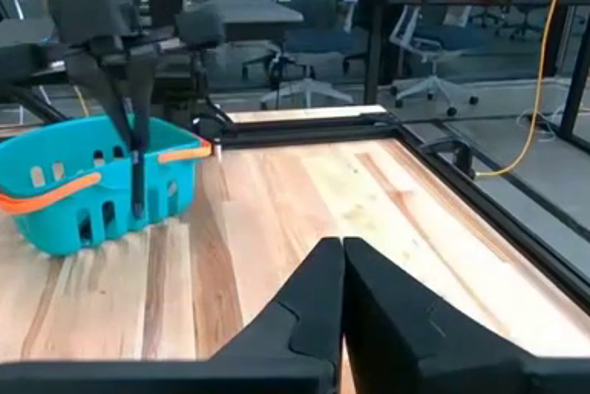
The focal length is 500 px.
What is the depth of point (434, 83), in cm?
356.3
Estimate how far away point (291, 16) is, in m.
1.232
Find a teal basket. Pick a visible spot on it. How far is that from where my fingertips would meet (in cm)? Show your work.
Where the fingertips would meet: pixel (345, 257), depth ≈ 10.9 cm
Teal basket: pixel (72, 184), depth ≈ 47.8 cm
Forward = object depth − fingertip depth = 47.8 − 10.9 = 36.9 cm
Right of the fingertips ≈ -22.7 cm
Down from the fingertips ≈ -0.7 cm
Total distance = √(forward² + right² + down²) = √(36.9² + (-22.7)² + (-0.7)²) = 43.3 cm
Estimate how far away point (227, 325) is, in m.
0.449
